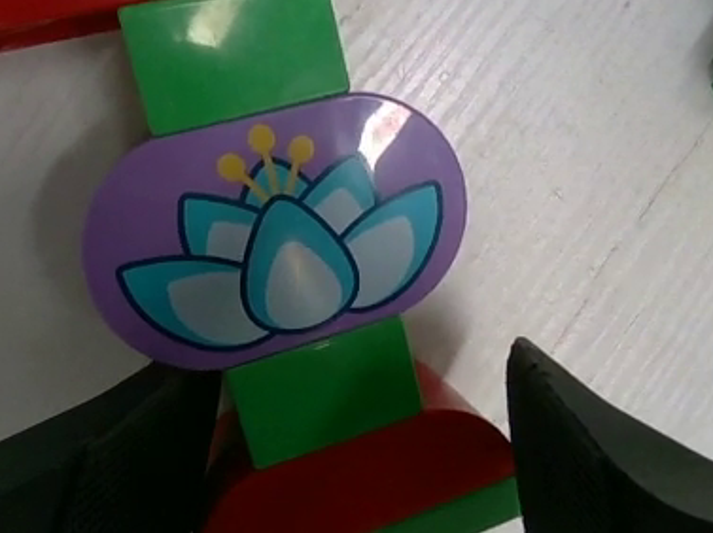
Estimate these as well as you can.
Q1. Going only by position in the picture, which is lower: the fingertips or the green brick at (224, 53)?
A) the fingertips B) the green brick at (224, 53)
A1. A

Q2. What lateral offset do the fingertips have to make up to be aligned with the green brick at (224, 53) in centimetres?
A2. 1.8 centimetres to the left

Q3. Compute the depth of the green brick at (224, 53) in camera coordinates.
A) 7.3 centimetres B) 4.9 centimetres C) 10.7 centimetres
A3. C

